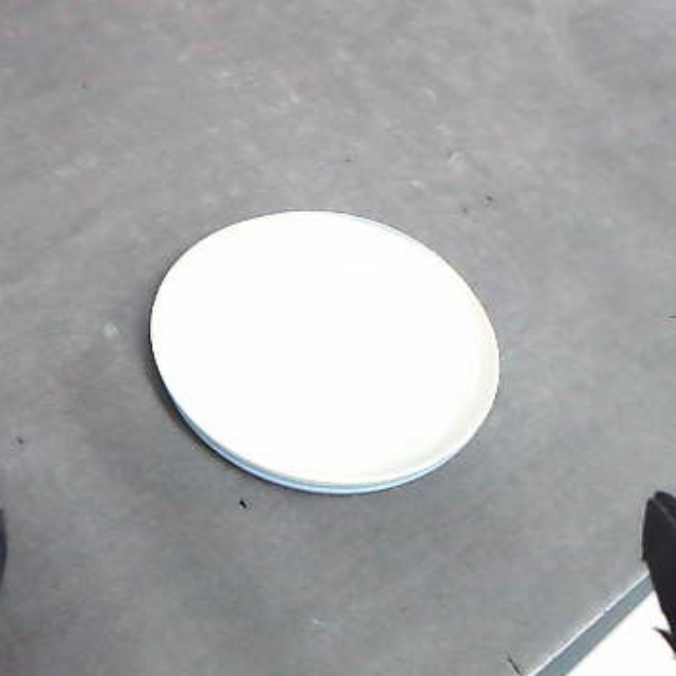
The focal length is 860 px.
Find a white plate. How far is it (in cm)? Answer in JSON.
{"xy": [324, 351], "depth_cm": 52.2}
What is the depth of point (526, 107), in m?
0.699
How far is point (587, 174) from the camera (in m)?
0.659
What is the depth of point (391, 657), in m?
0.423
